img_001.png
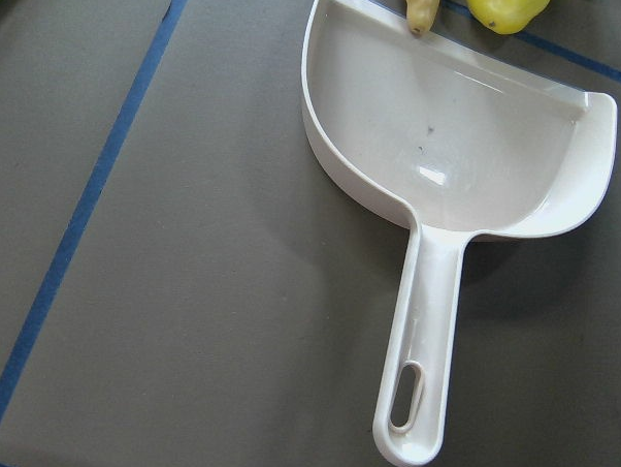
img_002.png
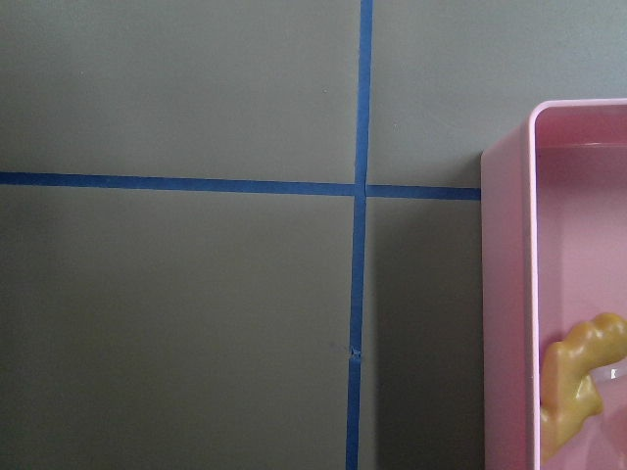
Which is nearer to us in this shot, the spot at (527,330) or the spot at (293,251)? The spot at (527,330).
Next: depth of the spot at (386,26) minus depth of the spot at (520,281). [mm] Roughly 83 millimetres.
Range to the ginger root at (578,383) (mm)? Roughly 349 millimetres.
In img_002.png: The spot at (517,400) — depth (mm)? Roughly 300 millimetres.
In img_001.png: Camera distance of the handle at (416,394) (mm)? Roughly 237 millimetres.
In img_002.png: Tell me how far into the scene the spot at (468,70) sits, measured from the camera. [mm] Roughly 375 millimetres.
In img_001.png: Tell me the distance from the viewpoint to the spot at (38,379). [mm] Roughly 275 millimetres.
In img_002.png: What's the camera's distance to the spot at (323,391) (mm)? Roughly 377 millimetres.
